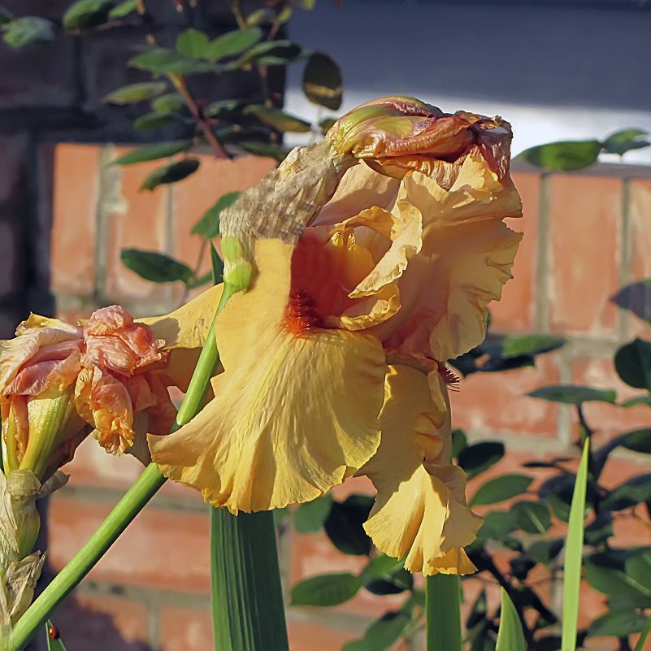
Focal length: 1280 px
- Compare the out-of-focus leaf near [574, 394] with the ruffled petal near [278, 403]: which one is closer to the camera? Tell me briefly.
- The ruffled petal sits closer.
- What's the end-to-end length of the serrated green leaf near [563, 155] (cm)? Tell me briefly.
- I'd say 3.6 centimetres.
